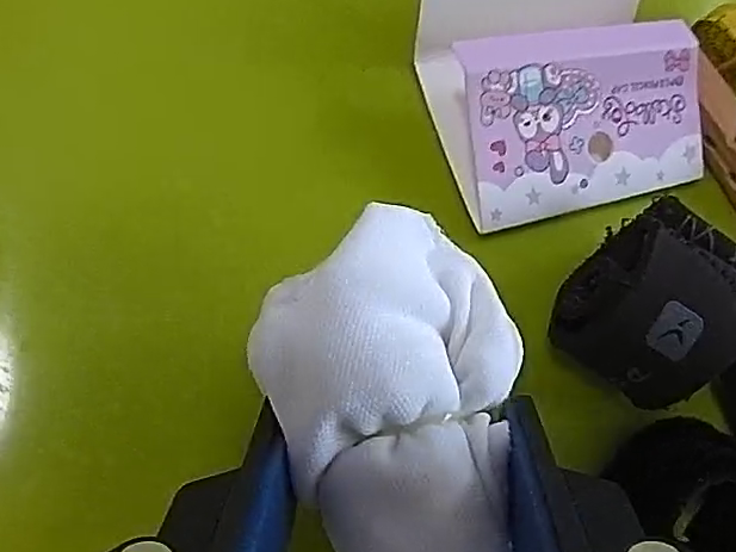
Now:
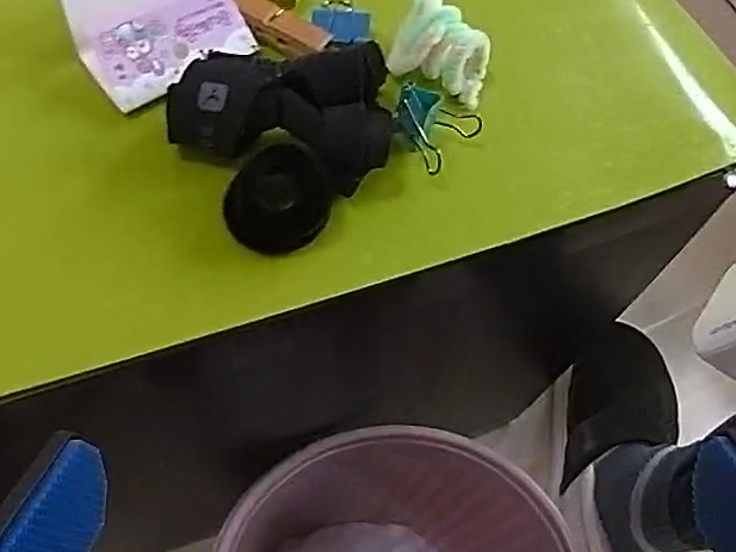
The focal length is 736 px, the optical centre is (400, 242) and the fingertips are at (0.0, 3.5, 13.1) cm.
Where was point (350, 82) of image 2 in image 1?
out of view
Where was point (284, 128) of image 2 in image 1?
[734, 382]
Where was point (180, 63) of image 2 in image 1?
[595, 176]
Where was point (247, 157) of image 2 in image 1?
[661, 418]
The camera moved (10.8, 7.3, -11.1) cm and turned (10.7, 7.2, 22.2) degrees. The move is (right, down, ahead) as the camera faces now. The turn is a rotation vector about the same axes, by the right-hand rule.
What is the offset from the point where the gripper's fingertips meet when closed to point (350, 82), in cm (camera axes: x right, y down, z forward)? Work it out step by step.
Same point in image 1: out of view, so can't triangulate
Depth by eye ≈ 25.3 cm
Right of the camera = (x - centre x) · depth / focal length = (350 - 400) · 25.3 / 736 = -1.7 cm
Down from the camera = (y - centre y) · depth / focal length = (82 - 242) · 25.3 / 736 = -5.5 cm
Offset = (right, down, depth) - fingertips = (-1.7, -5.5, 25.3) - (0.0, 3.5, 13.1) = (-1.7, -9.0, 12.2) cm
Would the fingertips close on that exact spot? no
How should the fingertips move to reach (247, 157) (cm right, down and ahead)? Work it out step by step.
Same point in image 1: (661, 418)
Lens distortion: noticeable, but triangulation still works here
Without the rotation = (661, 418) rotated by (-10.7, -7.2, -22.2) degrees = (646, 459)
Disparity in x = 646 - 247 = 399 px
Pixels from centre = 646 - 400 = 246 px
Depth = (focal length · move right - pixels from centre · move ahead) / disparity = (736 · 10.8 - 246 · (-11.1)) / 399 = (7948.8 - (-2730.6)) / 399 = 10679.4 / 399 = 26.8 cm
Right of the camera = (x - centre x) · depth / focal length = (247 - 400) · 26.8 / 736 = -5.6 cm
Down from the camera = (y - centre y) · depth / focal length = (157 - 242) · 26.8 / 736 = -3.1 cm
Offset = (right, down, depth) - fingertips = (-5.6, -3.1, 26.8) - (0.0, 3.5, 13.1) = (-5.6, -6.6, 13.7) cm
Would the fingertips close on that exact spot? no
